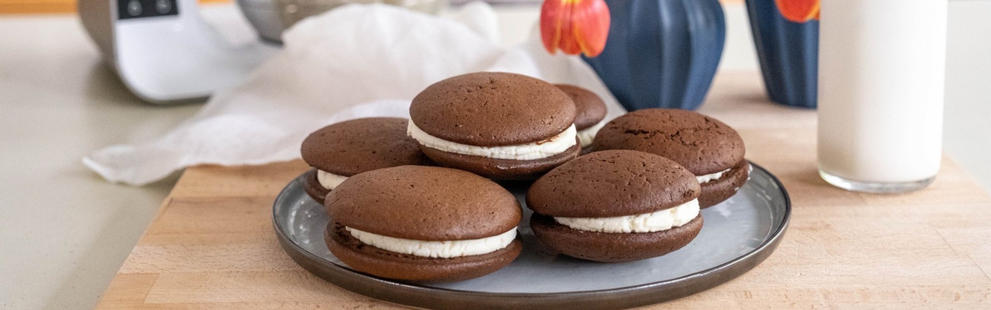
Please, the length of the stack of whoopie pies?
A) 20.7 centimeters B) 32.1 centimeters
A
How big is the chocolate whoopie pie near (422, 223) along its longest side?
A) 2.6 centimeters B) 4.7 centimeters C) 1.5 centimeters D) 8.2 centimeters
D
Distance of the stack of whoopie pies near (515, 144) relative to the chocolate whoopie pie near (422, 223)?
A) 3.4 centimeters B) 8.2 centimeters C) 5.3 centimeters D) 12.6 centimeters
B
